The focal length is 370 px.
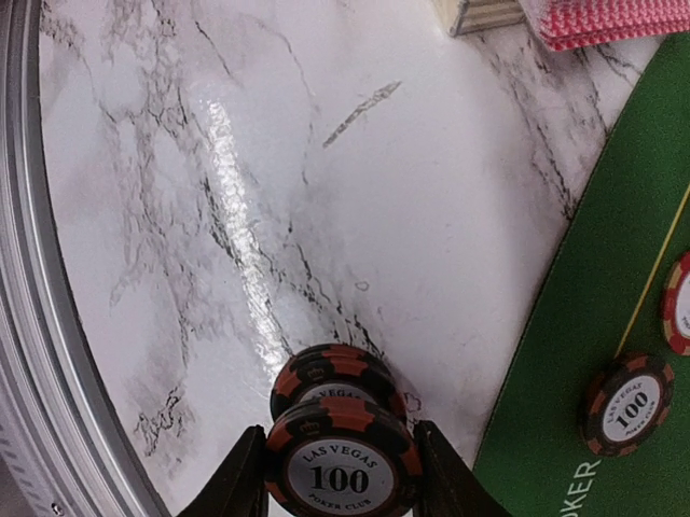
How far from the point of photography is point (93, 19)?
10.5 centimetres

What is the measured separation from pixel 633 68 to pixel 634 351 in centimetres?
9.5

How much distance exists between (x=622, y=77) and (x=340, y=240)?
10.9cm

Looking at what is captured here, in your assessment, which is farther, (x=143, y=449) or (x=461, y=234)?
(x=143, y=449)

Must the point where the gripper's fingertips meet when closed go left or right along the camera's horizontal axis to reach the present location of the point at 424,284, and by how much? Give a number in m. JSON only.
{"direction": "right", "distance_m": 0.024}

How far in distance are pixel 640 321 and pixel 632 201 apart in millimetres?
40

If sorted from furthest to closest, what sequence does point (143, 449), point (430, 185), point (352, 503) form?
point (143, 449) → point (430, 185) → point (352, 503)

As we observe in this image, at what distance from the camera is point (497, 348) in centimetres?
10.3

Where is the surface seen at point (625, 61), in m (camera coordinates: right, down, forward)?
(0.096, -0.064, 0.085)

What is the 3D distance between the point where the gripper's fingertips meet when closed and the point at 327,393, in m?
0.01

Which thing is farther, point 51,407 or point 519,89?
point 51,407

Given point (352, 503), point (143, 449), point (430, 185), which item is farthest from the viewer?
point (143, 449)

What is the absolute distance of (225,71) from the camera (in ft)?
0.34

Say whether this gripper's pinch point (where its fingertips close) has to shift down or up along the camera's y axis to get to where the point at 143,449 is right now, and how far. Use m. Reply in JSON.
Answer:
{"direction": "down", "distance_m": 0.028}

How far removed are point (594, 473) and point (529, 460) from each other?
34mm

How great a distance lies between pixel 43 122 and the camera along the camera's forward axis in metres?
0.11

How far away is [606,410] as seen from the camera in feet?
0.30

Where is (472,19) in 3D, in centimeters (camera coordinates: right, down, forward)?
(3.8, -6.5, 8.3)

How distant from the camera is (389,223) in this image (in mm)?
102

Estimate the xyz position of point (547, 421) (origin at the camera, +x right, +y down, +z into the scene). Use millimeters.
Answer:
(70, 55, 101)

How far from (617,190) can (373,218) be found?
7.7cm

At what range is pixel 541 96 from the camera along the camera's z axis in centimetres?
9.2

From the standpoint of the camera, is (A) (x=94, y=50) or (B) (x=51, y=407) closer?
(A) (x=94, y=50)

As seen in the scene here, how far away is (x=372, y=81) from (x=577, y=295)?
88 millimetres

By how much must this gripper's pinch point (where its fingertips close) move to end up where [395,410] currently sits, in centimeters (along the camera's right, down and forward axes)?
(1.6, -0.8, 0.5)

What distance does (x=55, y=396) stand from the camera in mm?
131

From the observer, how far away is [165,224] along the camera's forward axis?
11.1cm
